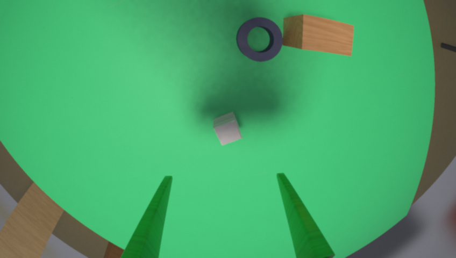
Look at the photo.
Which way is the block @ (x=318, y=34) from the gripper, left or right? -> Right
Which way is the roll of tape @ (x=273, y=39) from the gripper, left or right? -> Right
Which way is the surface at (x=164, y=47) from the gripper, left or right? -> Left
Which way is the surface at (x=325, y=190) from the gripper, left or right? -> Right
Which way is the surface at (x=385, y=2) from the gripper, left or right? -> Right
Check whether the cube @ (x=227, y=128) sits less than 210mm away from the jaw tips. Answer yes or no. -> Yes
